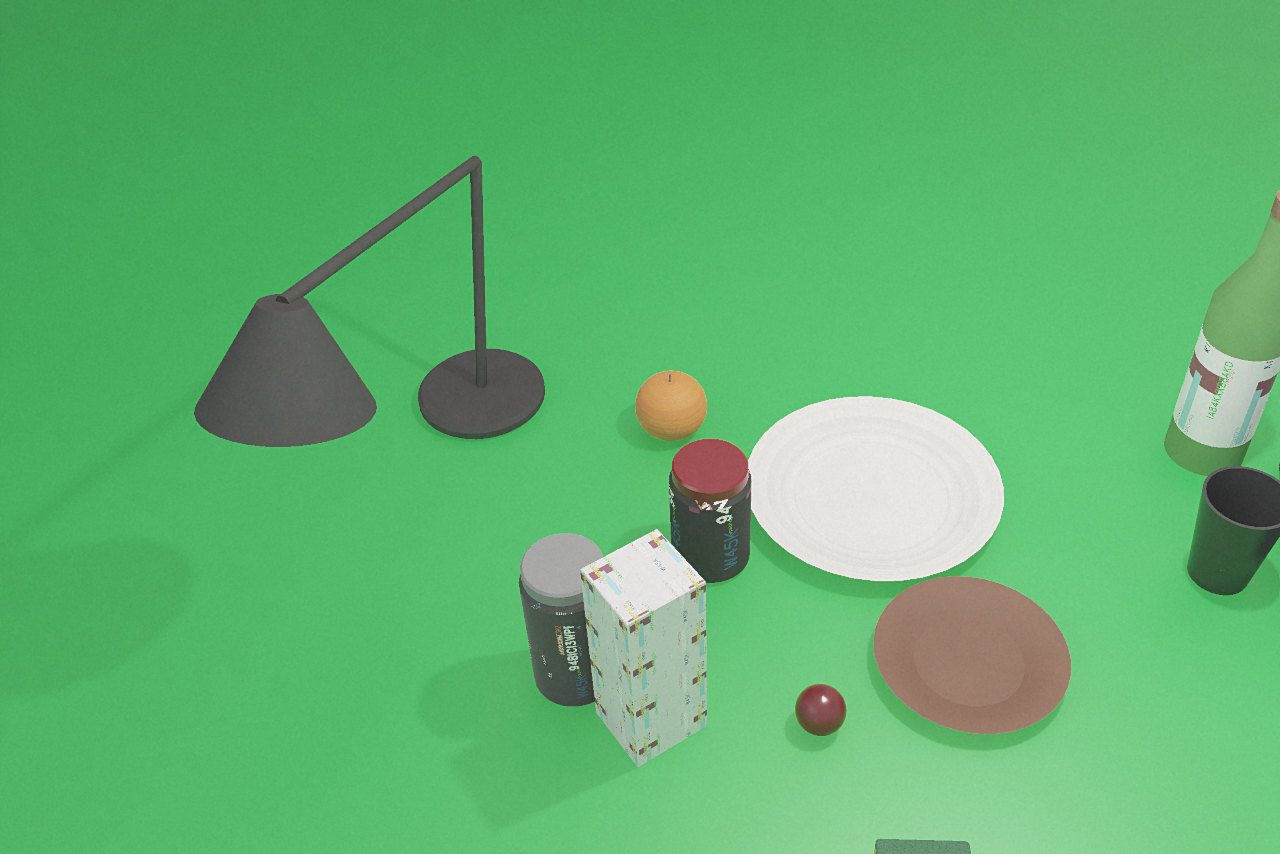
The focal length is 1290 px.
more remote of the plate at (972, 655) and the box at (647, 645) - The plate.
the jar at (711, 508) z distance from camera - 1.13 m.
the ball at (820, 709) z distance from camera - 1.05 m.
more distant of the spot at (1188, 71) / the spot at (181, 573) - The spot at (1188, 71).
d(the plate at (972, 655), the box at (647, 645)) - 0.33 m.
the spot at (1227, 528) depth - 1.11 m.
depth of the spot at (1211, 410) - 1.23 m.
